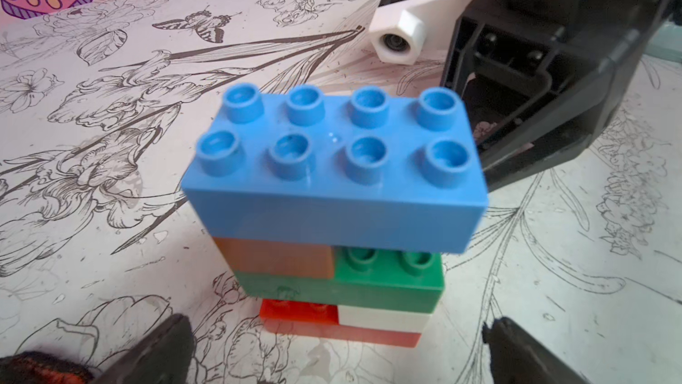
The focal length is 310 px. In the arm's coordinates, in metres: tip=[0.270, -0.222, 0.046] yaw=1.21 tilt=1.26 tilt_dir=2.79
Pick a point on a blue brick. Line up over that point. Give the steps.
Blue brick: pixel (311, 168)
Spot straight below the gripper: (344, 371)
Error right in the picture ≈ -0.005 m
Error up in the picture ≈ 0.012 m
Picture right, in the arm's axes = (cos(yaw), sin(yaw)) = (cos(1.21), sin(1.21)) = (0.353, 0.936)
Picture up, in the arm's axes = (-sin(yaw), cos(yaw)) = (-0.936, 0.353)
Move = error right × picture right + error up × picture up = -0.005 × (0.353, 0.936) + 0.012 × (-0.936, 0.353) = (-0.013, 0.000) m
Target = tip + move = (0.270, -0.222) + (-0.013, 0.000) = (0.257, -0.222) m
Length of the move = √((-0.013)² + 0.000²) = 0.013 m
Lined up before moving (within 0.02 m)? 0.013 < 0.02, so yes
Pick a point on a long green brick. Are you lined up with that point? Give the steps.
Long green brick: pixel (384, 280)
Spot straight below the gripper: (344, 371)
Error right in the picture ≈ 0.013 m
Error up in the picture ≈ 0.008 m
Picture right, in the arm's axes = (cos(yaw), sin(yaw)) = (cos(1.21), sin(1.21)) = (0.353, 0.936)
Picture up, in the arm's axes = (-sin(yaw), cos(yaw)) = (-0.936, 0.353)
Move = error right × picture right + error up × picture up = 0.013 × (0.353, 0.936) + 0.008 × (-0.936, 0.353) = (-0.003, 0.015) m
Target = tip + move = (0.270, -0.222) + (-0.003, 0.015) = (0.267, -0.207) m
Length of the move = √((-0.003)² + 0.015²) = 0.015 m
Lined up (within 0.02 m)? 0.015 < 0.02, so yes
